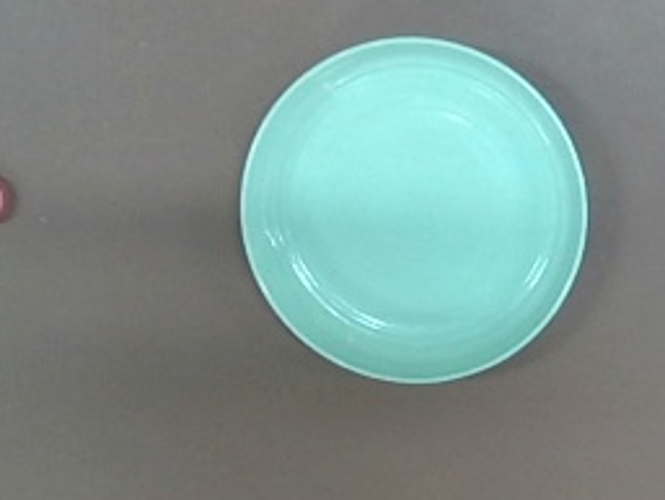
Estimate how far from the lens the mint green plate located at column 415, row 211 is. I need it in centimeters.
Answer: 59.2cm
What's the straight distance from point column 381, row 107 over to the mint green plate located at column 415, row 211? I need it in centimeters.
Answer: 6.3cm
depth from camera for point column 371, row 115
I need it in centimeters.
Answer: 58.8cm
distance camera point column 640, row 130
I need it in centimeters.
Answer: 55.8cm
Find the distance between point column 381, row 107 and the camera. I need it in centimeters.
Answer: 58.6cm
